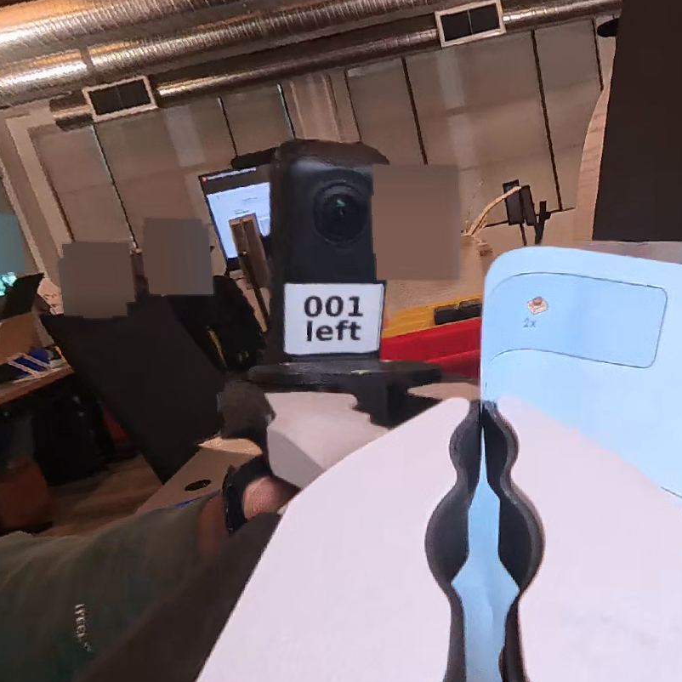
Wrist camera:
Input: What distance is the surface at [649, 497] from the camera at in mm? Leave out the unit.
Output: 89
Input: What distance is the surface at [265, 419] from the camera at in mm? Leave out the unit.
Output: 192
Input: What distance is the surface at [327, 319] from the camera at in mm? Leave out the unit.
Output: 286
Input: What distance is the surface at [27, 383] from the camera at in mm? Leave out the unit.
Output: 3698
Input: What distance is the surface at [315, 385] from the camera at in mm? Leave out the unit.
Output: 242
